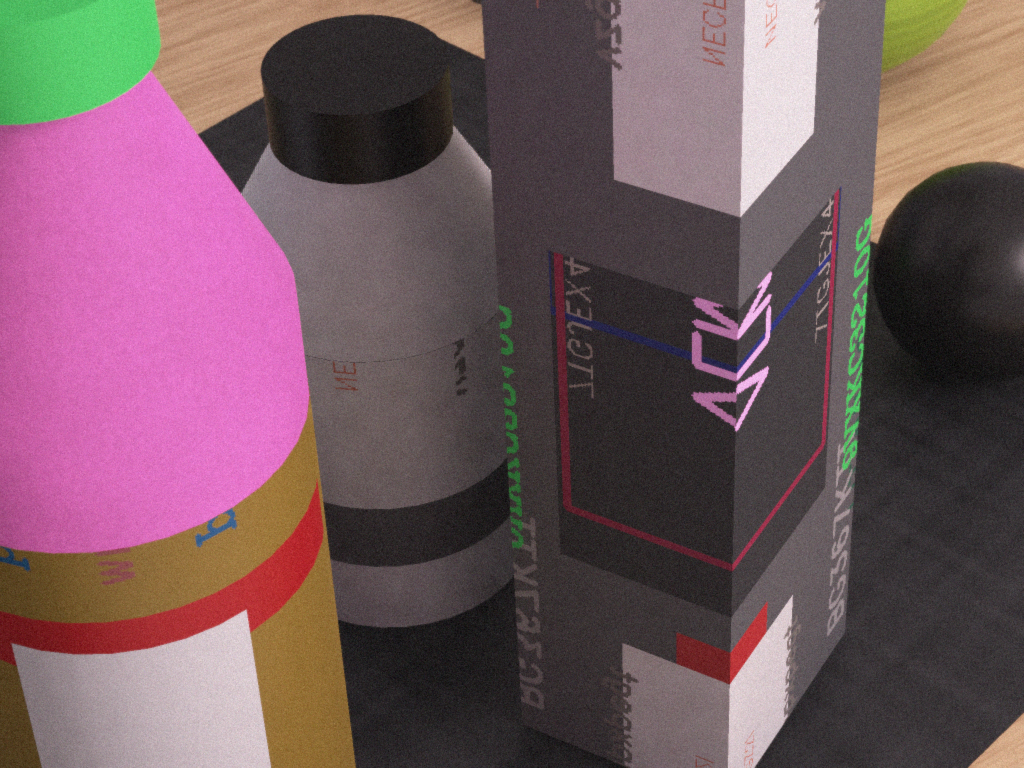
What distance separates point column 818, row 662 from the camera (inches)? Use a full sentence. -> From where the picture was taken, point column 818, row 662 is about 16.4in away.
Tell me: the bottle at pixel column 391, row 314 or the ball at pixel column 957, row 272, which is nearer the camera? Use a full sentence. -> The nearer to the camera, of the bottle at pixel column 391, row 314 and the ball at pixel column 957, row 272, is the bottle.
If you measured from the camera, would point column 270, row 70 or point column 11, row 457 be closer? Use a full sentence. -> From the camera's viewpoint, the closer of point column 270, row 70 and point column 11, row 457 is point column 11, row 457.
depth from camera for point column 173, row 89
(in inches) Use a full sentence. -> In camera coordinates, point column 173, row 89 has a depth of 22.6in.
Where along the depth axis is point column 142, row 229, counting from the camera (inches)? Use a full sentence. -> In this image, the depth of point column 142, row 229 is roughly 11.3in.
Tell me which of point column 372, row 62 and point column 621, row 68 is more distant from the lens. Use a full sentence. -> Of point column 372, row 62 and point column 621, row 68, the one with the larger depth is point column 372, row 62.
